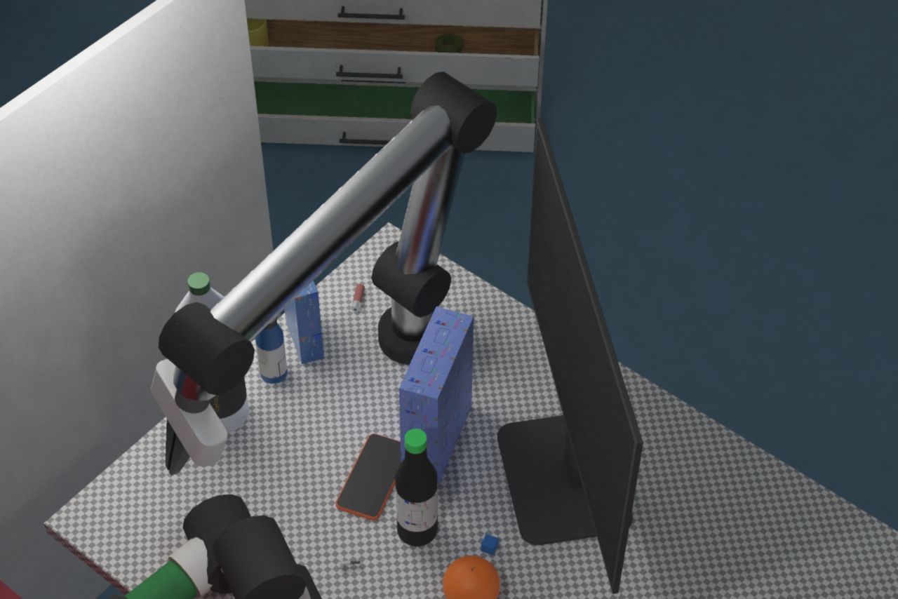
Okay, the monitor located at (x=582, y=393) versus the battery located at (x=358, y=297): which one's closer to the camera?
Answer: monitor
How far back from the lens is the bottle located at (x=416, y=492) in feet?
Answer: 7.5
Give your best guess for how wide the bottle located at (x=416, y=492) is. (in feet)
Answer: 0.2
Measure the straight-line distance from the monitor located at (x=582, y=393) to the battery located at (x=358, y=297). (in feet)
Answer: 1.9
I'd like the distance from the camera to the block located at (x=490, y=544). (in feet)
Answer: 7.7
